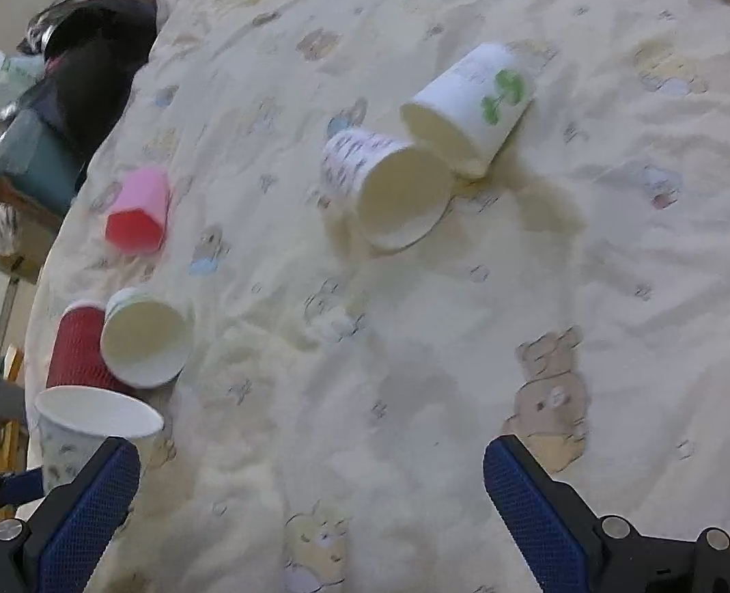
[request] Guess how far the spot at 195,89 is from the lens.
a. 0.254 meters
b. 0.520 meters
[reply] b
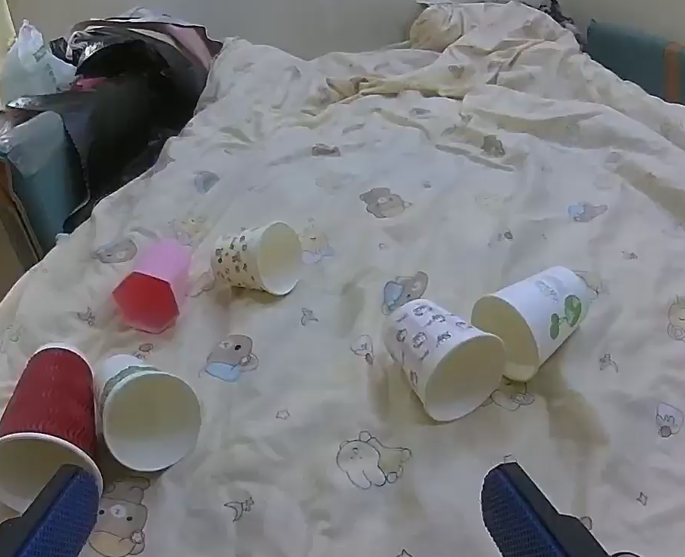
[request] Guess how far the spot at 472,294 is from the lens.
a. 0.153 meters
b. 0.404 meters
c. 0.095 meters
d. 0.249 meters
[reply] b
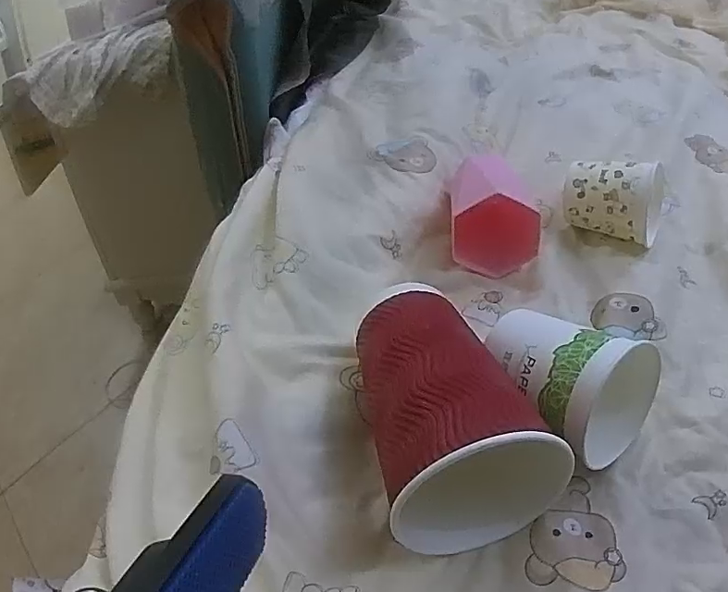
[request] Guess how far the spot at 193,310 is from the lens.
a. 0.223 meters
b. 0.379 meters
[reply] b
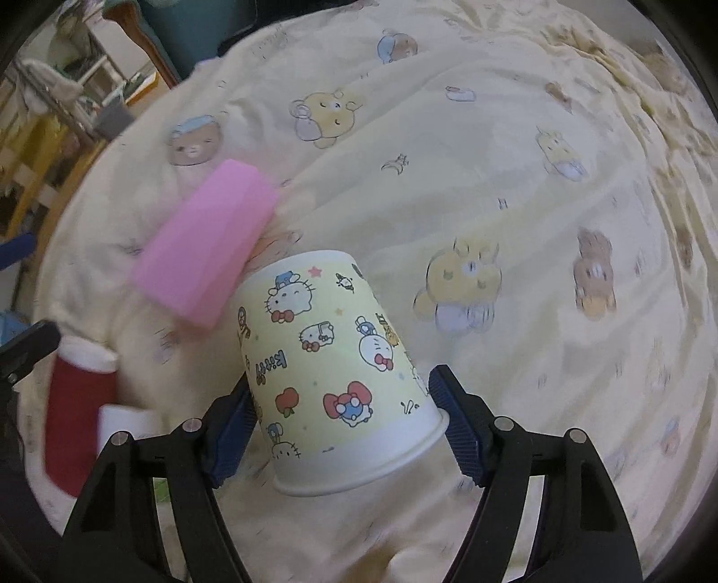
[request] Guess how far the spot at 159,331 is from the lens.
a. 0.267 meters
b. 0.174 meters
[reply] b
